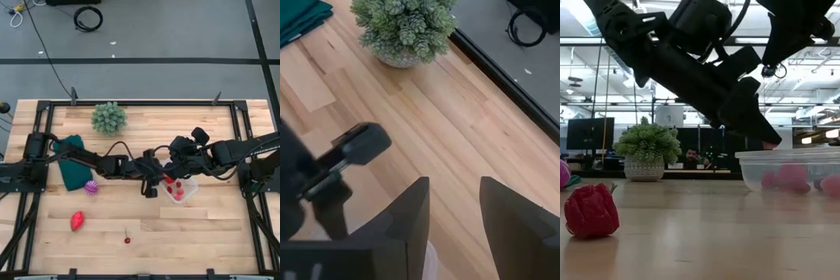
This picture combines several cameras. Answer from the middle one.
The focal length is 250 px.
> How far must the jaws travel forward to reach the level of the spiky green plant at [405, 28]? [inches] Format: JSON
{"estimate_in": 10.1}
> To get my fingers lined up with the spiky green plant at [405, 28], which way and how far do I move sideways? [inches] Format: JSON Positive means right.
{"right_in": -1.9}
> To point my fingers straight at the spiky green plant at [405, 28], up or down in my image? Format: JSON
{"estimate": "up"}
